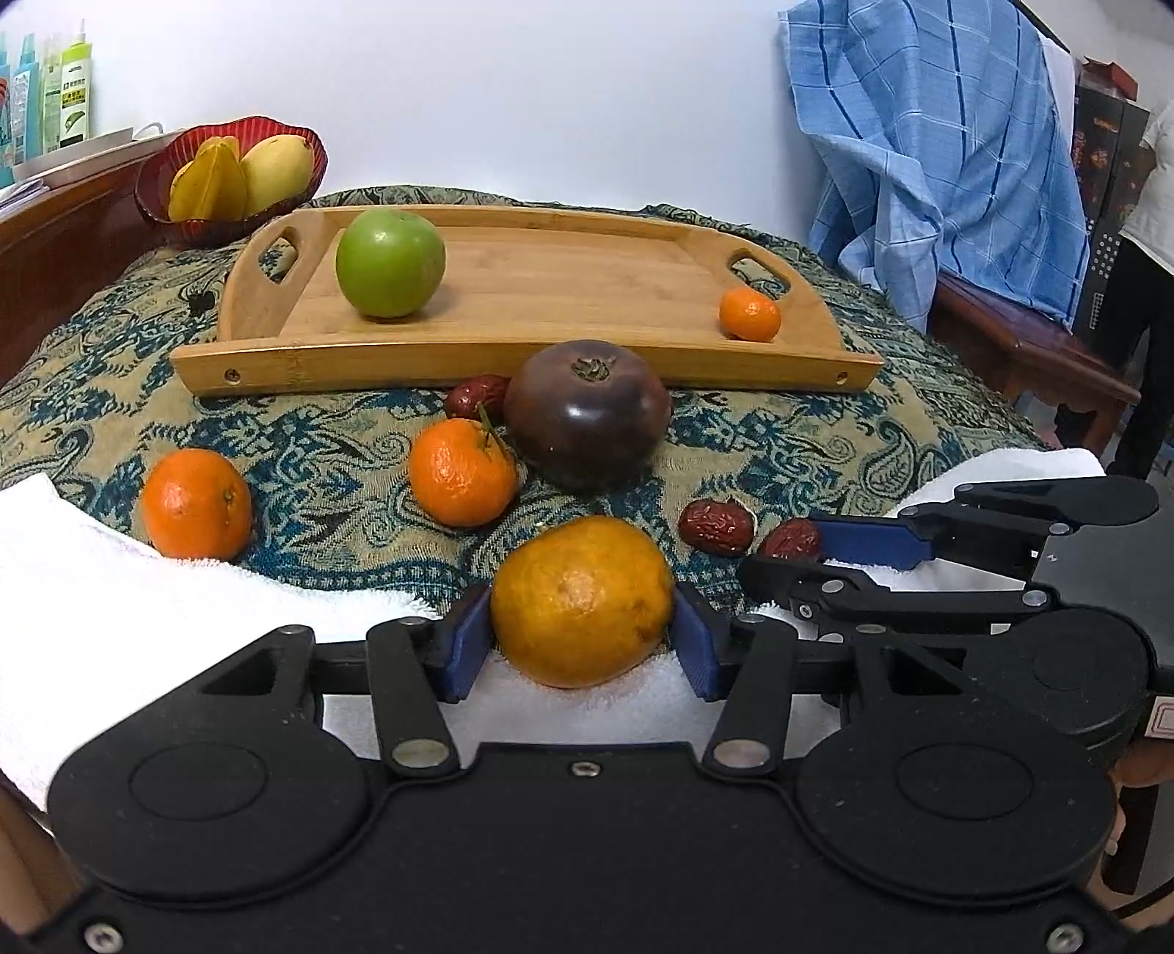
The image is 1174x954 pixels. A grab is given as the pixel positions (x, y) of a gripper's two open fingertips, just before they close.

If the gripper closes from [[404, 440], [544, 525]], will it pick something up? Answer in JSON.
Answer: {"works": true}

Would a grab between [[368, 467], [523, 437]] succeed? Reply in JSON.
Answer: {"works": false, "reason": "blocked"}

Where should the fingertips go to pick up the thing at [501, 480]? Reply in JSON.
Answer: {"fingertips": [[393, 436], [543, 548]]}

